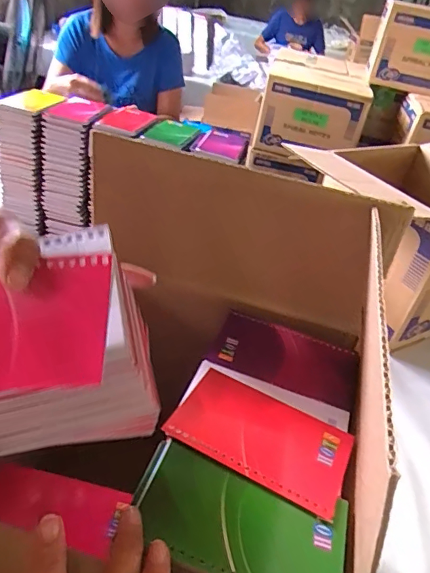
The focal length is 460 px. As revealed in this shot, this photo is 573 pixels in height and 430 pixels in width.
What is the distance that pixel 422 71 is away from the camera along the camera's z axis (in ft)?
5.733

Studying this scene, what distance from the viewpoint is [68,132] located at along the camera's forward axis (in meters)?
0.864

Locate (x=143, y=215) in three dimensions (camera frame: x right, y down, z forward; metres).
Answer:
(-0.072, -0.072, 0.459)

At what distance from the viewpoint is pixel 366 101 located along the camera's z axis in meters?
1.607

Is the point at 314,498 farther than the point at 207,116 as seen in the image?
No

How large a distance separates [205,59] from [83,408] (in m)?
2.713

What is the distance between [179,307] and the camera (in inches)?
20.09

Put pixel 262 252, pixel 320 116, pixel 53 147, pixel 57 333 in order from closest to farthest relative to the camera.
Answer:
1. pixel 57 333
2. pixel 262 252
3. pixel 53 147
4. pixel 320 116

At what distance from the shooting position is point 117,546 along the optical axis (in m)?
0.256

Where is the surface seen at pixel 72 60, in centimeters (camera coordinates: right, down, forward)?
(-43.9, -69.6, 140.5)

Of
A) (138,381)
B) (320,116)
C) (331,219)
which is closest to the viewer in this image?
(138,381)

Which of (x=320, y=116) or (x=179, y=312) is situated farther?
(x=320, y=116)

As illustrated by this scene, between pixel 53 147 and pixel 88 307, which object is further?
pixel 53 147

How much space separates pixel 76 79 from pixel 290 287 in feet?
3.239

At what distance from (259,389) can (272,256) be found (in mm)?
139

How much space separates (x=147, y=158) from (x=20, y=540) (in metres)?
0.309

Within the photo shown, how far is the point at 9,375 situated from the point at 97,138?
258mm

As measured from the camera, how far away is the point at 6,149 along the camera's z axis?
2.991 ft

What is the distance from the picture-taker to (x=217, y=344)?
43.4 centimetres

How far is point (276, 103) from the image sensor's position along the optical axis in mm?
1705

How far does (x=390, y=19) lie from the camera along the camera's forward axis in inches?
65.77

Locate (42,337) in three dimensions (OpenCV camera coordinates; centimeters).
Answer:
(-9.0, 2.7, 23.7)

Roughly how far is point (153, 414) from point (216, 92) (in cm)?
206.5
